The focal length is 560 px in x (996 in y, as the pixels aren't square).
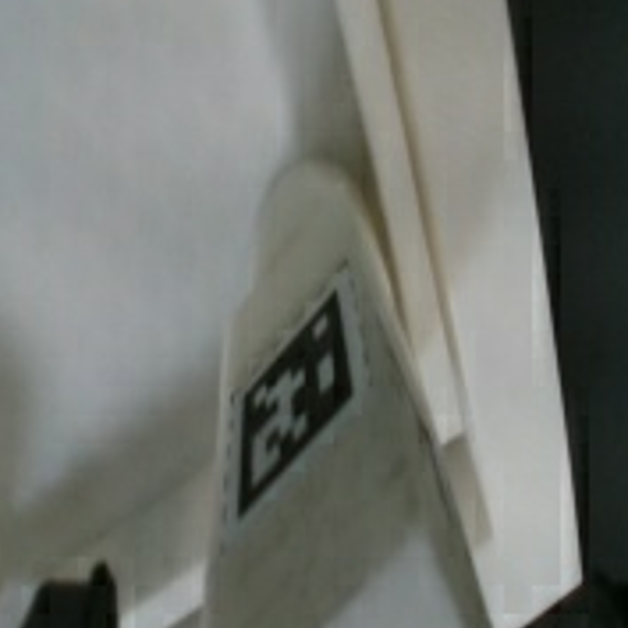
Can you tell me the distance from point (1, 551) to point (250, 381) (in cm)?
10.1

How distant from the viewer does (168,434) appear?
0.152 metres

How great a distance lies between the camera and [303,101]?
135 mm

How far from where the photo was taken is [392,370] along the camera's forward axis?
7.6 centimetres

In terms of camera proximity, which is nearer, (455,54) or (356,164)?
(455,54)

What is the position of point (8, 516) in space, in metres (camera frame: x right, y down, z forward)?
(-0.084, 0.031, 0.154)

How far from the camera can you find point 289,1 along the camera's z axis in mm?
129

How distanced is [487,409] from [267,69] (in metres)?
0.068

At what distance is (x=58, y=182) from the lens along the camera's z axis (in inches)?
5.29

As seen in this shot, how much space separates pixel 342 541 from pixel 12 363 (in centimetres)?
11.4

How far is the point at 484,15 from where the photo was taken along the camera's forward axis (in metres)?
0.107

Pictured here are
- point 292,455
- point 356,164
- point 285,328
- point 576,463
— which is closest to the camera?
point 292,455

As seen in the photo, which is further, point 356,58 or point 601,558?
point 601,558

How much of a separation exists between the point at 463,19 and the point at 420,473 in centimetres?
6.2

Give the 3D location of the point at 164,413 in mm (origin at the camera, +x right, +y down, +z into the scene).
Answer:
(-40, 15, 151)

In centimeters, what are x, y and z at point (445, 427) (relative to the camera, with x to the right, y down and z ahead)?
(3.0, 1.5, 12.8)

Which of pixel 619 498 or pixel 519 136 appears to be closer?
pixel 519 136

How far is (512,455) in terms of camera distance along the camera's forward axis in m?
0.131

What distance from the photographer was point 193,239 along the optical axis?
0.140 meters

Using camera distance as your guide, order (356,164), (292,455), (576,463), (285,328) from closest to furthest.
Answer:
(292,455)
(285,328)
(356,164)
(576,463)

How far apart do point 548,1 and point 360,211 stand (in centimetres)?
5.6

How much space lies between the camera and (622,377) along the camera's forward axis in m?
0.162
